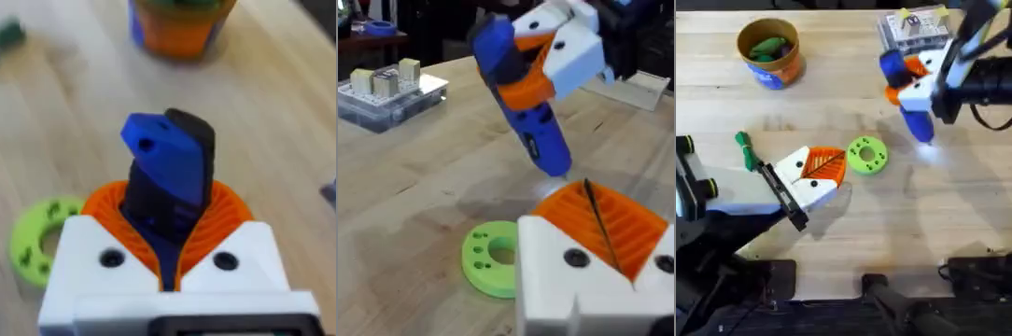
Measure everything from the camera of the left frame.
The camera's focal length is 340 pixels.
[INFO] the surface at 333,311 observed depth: 35.8 centimetres
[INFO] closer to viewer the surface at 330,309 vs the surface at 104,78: the surface at 330,309
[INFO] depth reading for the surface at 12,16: 44.2 centimetres
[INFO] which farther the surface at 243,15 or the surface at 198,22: the surface at 243,15
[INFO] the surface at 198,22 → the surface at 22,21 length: 23.3 centimetres
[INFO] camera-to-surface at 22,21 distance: 44.1 centimetres
